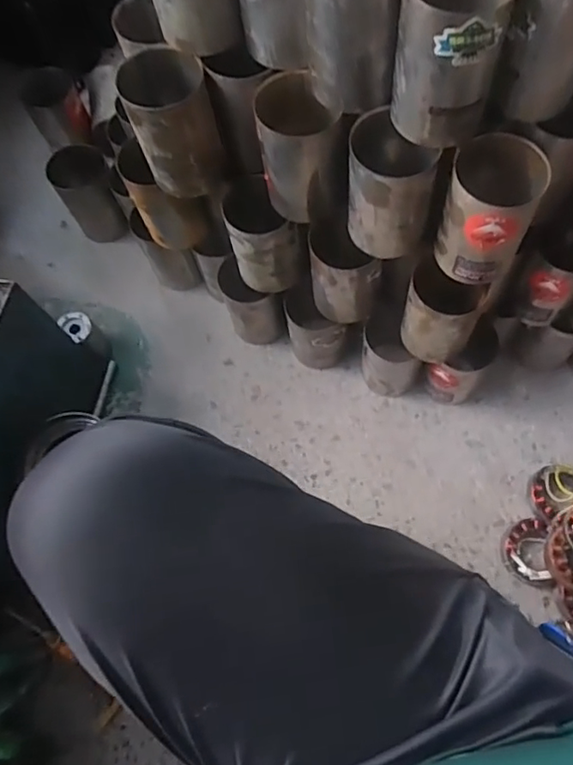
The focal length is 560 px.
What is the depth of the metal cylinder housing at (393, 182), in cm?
61.2
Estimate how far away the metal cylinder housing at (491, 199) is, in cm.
59.5
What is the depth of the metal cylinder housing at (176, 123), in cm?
65.2
